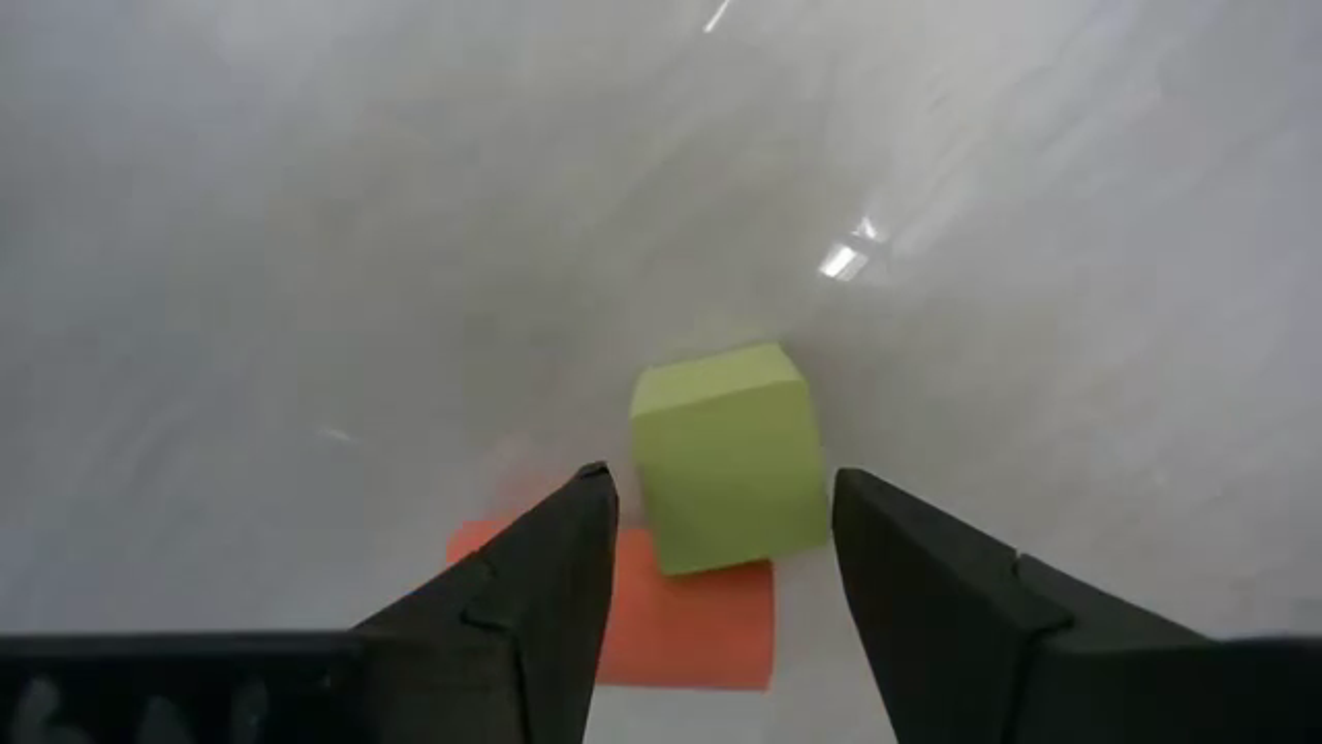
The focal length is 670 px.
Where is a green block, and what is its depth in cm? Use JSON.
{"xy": [728, 451], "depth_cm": 10.1}
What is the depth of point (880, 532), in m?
0.086
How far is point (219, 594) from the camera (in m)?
0.153
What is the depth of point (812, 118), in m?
0.125
